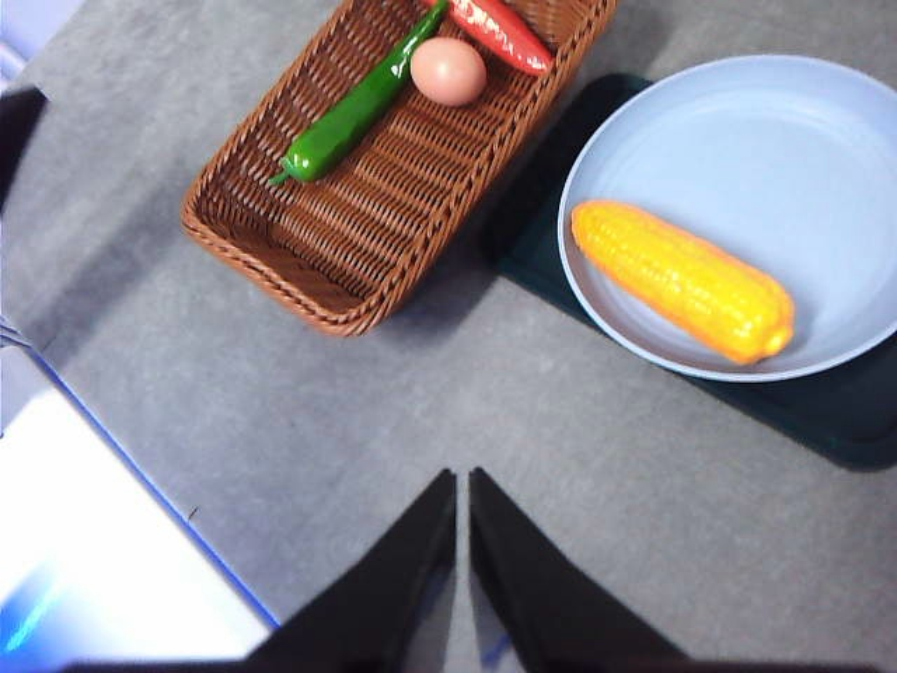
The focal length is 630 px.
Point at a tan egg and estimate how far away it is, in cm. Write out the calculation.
Location: (449, 72)
Edge pixels: (411, 72), (487, 72)
Size in pixels = 487 - 411 = 76 px
Physical size: about 5.3 cm
Depth = focal length * physical size / size in pixels = 630 * 5.3 / 76 = 43.9 cm
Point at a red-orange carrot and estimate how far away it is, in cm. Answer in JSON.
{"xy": [501, 31], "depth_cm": 44.0}
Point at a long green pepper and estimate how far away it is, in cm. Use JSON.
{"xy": [353, 115], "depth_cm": 45.8}
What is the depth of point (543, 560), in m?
0.084
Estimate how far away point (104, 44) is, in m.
0.670
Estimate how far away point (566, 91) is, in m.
0.449
